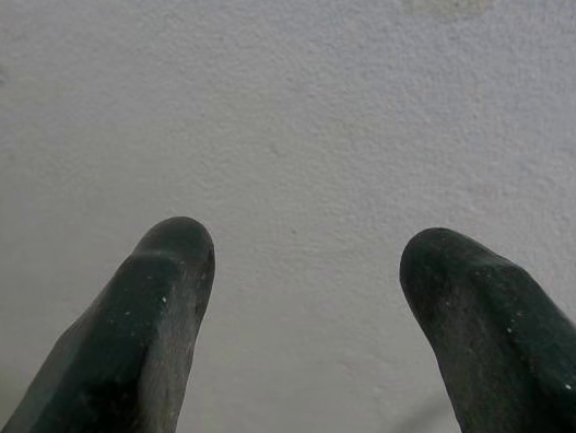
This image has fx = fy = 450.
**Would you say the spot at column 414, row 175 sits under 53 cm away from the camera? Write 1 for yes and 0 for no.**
1

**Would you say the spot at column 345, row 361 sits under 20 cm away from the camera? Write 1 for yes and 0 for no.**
0

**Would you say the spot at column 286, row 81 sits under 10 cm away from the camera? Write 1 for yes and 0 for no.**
0

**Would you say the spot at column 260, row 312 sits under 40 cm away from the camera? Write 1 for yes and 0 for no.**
1

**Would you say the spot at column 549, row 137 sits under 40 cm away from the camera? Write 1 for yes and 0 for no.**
1

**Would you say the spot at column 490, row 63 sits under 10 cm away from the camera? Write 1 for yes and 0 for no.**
0

